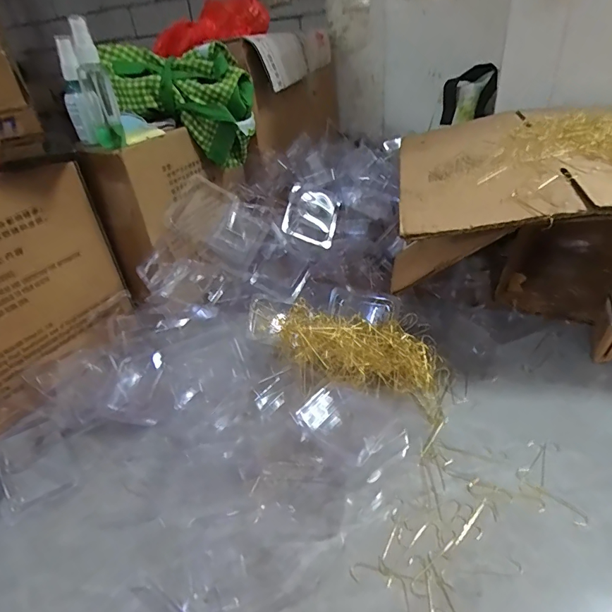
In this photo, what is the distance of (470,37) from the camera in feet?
2.608

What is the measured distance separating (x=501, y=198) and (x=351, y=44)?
662 mm

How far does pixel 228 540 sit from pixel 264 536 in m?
0.032

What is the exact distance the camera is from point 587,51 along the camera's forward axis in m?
0.671

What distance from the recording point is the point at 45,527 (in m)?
0.397

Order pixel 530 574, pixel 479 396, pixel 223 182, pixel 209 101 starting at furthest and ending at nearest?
pixel 223 182
pixel 209 101
pixel 479 396
pixel 530 574

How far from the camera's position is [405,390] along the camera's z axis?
1.553 feet

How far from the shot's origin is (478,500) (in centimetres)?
37.7

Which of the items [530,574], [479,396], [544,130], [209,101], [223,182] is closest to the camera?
[530,574]

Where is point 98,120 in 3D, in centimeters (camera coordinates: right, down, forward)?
(-27.8, -24.8, 55.2)

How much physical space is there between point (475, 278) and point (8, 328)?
626 millimetres

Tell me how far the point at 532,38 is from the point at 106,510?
88.7 centimetres

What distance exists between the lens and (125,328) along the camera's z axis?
52.7 centimetres

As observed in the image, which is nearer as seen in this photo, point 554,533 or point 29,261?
point 554,533

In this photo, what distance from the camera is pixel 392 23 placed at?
837 mm

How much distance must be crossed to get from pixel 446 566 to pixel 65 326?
51.8 centimetres

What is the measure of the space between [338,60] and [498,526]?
3.095 ft

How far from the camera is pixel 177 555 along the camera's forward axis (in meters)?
0.358

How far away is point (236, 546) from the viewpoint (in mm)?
359

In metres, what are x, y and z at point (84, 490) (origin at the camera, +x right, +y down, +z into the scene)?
(-0.231, 0.193, 0.430)

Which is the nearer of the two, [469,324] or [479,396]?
[479,396]

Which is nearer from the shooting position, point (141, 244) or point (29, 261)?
point (29, 261)

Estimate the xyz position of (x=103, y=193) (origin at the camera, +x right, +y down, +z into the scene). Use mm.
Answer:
(-263, -147, 537)
